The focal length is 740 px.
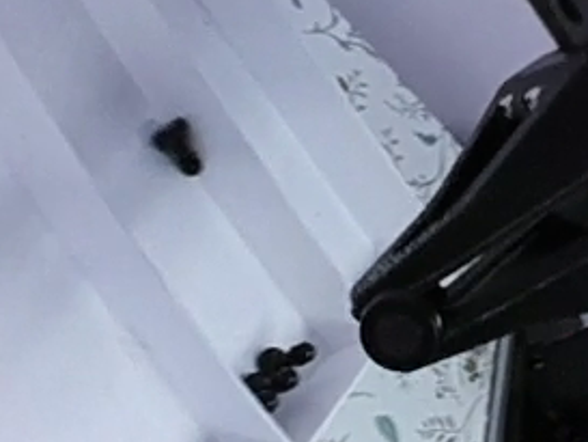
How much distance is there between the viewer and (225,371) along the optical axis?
0.237 meters

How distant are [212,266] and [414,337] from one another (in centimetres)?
15.5

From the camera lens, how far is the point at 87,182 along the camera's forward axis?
23.5 centimetres

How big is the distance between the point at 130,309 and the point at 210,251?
0.189 feet

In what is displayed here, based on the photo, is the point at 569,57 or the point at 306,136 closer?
the point at 569,57

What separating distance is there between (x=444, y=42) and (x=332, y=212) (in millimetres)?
219

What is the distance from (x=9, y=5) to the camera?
0.278 meters

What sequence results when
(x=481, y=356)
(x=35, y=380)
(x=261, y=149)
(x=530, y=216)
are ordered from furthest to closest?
(x=481, y=356), (x=261, y=149), (x=35, y=380), (x=530, y=216)

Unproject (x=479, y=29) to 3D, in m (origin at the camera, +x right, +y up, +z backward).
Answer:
(0.132, 0.140, -0.508)

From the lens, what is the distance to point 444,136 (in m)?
0.502

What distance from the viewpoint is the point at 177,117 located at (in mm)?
304

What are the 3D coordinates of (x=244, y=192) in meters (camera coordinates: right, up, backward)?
(-0.020, 0.011, -0.303)

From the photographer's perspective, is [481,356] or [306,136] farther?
[481,356]

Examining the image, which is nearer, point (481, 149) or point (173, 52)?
point (481, 149)

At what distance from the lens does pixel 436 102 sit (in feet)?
1.804

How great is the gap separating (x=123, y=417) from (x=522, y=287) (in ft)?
0.476

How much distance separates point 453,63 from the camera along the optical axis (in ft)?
1.733

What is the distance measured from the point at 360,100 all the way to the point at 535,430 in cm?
22.1

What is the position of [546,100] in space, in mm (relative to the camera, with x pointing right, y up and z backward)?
(52, 25, -145)

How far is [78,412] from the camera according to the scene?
22.4 cm

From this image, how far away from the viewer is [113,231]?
0.780 feet

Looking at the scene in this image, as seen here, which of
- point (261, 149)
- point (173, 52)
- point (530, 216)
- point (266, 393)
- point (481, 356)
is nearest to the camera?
point (530, 216)

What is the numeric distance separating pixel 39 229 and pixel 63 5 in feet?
0.360
